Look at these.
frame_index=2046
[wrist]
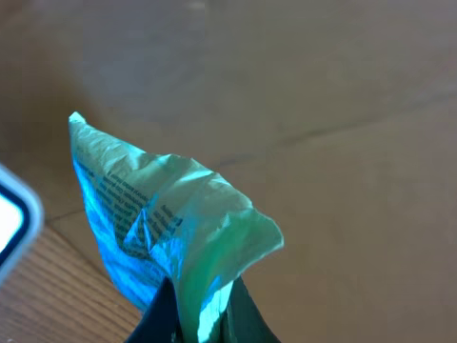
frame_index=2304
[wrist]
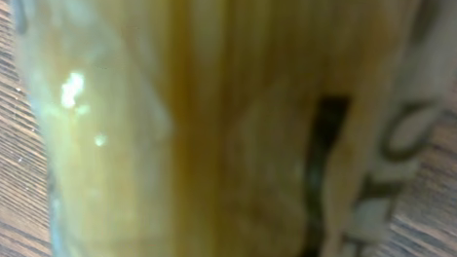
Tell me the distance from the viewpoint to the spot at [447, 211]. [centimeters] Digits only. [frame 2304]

9.3

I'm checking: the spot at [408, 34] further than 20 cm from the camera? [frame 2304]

No.

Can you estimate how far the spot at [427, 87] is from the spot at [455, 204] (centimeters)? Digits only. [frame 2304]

3.4

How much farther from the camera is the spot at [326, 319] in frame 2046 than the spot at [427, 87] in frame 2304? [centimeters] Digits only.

28.0

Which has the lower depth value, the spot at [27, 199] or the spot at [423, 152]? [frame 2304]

spot at [423, 152]

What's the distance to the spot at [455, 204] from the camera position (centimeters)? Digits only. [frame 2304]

9.1

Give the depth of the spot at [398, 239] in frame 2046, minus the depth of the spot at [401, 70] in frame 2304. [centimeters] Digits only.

18.3

